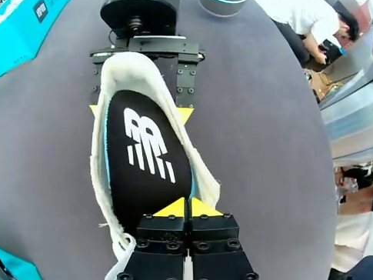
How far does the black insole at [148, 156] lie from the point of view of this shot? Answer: approximately 4.2 in
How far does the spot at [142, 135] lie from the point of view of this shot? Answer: approximately 4.3 in
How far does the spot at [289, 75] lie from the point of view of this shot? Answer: approximately 11.7 in
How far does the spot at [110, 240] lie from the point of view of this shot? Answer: approximately 6.6 in
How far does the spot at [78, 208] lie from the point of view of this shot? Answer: approximately 6.7 in
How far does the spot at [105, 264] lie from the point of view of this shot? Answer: approximately 6.1 in
